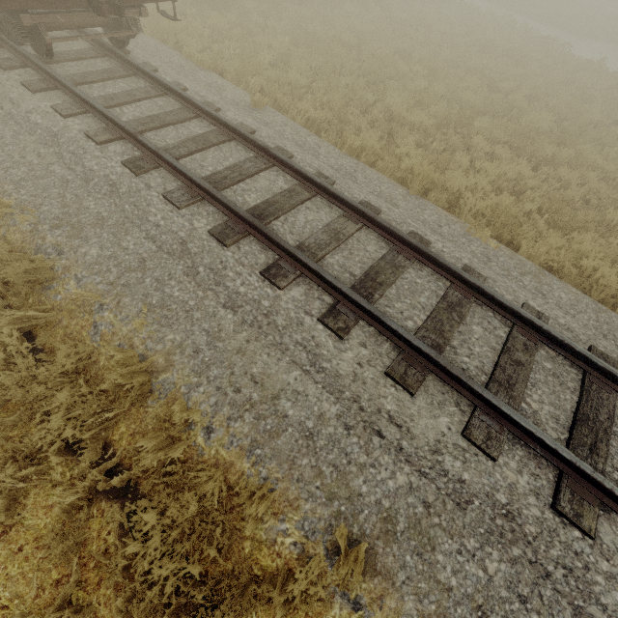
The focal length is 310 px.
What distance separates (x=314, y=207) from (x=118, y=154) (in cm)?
321

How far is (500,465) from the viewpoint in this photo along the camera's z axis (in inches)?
124

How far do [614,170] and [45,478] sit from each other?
45.2ft

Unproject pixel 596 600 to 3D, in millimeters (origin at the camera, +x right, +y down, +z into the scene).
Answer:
(2509, 2543, 2699)

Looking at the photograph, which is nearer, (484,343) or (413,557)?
(413,557)

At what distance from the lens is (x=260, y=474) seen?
2977 mm

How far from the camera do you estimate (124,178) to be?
4629 millimetres

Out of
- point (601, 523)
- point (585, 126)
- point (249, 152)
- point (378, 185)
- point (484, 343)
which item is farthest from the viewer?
point (585, 126)

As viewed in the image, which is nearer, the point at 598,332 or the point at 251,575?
the point at 251,575

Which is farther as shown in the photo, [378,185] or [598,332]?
[378,185]

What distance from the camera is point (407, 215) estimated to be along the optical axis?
562 centimetres

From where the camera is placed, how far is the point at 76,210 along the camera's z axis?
14.0ft

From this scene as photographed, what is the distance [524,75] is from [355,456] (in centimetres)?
1768

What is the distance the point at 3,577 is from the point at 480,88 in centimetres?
1578

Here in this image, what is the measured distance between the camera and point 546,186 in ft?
25.3

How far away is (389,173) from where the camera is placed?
6.70 meters

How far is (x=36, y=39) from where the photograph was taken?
5.54 m

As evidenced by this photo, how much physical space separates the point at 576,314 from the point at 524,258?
4.22ft

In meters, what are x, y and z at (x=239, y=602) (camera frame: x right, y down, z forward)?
(-0.57, 2.41, 2.54)

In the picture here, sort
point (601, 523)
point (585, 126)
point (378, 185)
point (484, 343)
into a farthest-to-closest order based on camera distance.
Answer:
point (585, 126) > point (378, 185) > point (484, 343) > point (601, 523)

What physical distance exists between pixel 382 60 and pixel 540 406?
1235 centimetres

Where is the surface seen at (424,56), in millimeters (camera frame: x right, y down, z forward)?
(4117, -9008, 11023)

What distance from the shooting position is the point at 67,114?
519 centimetres
